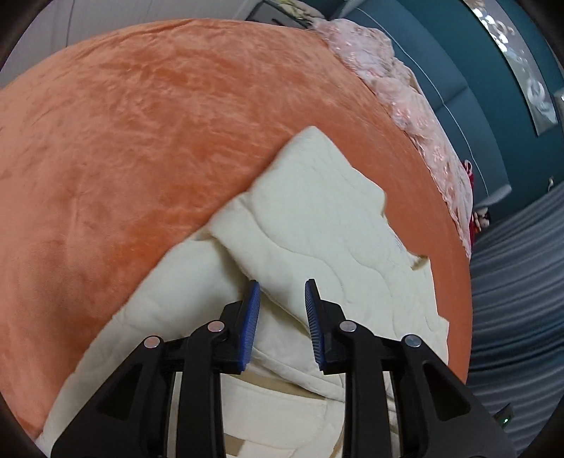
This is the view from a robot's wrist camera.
Operator: point (151, 99) or point (408, 195) nearer to camera
Robot: point (151, 99)
Operator: At what distance from the camera does point (435, 338) appear in centimetres? Round it. Don't use digits.
Robot: thirty centimetres
Operator: Estimate the distance from the camera to point (249, 53). I need it in centimetres. Round it. Don't use digits.
Robot: thirty-three centimetres
Operator: Please report the distance between the lens and point (302, 64). I need it in centimetres. Round it. Don't use digits.
Robot: forty-seven centimetres
Operator: Which has the lower depth value, point (198, 272) or point (369, 177)?
Robot: point (198, 272)
Operator: Now find how far point (408, 195) is from point (151, 99). I need it in centimetres. Round it. Don't use digits.
Robot: sixty-three centimetres
